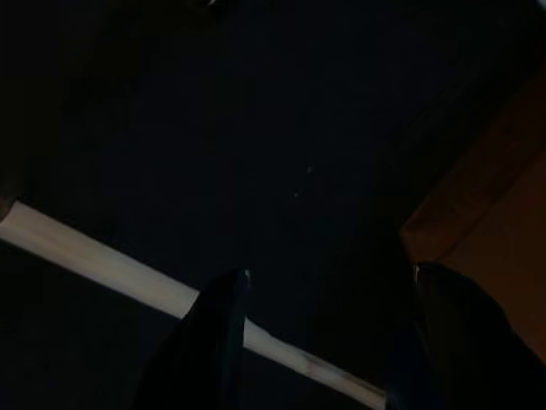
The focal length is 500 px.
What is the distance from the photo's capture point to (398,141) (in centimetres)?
57.1

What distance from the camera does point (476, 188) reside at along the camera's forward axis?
0.580m

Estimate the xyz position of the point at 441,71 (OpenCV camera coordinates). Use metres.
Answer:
(0.182, -0.144, 0.533)

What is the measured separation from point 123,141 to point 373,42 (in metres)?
0.295

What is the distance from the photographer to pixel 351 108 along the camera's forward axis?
1.804 ft

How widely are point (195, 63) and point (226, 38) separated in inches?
1.64

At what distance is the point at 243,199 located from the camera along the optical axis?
0.601 meters

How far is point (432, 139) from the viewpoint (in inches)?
22.50

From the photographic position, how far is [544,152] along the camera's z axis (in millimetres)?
530

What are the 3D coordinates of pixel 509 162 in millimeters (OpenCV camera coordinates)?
(271, -48, 558)

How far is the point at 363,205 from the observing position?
61.3 centimetres

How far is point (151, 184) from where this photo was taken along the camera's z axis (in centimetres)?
59.3

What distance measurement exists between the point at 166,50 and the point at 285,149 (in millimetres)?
164

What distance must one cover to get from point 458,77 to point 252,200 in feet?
0.892

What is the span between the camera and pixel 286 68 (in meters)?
0.529

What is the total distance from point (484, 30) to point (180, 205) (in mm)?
391

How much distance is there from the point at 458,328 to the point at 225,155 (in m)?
0.503

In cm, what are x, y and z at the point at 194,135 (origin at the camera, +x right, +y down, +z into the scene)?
(-8.8, -7.8, 56.6)
